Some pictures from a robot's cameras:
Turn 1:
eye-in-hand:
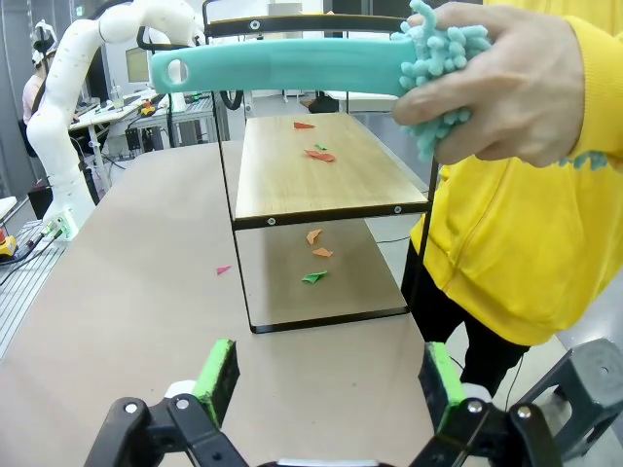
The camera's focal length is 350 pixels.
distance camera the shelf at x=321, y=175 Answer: About 15.2 inches
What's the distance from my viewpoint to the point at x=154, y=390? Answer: About 14.6 inches
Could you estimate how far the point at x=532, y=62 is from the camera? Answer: About 5.2 inches
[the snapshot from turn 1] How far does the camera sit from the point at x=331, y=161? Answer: About 16.5 inches
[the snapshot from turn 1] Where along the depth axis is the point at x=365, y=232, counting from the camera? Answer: About 22.4 inches
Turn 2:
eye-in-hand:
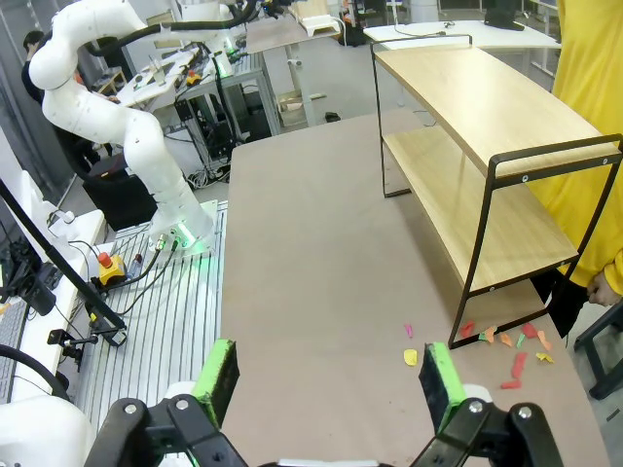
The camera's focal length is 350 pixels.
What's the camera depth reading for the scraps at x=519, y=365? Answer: About 17.3 inches
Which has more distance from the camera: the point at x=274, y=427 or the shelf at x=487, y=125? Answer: The point at x=274, y=427
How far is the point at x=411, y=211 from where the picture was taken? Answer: About 28.6 inches
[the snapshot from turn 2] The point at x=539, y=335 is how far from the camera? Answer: About 17.8 inches
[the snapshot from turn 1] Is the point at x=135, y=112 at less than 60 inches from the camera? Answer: No
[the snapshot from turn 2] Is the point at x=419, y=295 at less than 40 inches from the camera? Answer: Yes
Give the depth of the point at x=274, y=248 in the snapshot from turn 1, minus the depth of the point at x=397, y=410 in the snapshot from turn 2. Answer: 4.1 inches
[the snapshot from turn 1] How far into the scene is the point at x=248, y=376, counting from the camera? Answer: About 14.7 inches
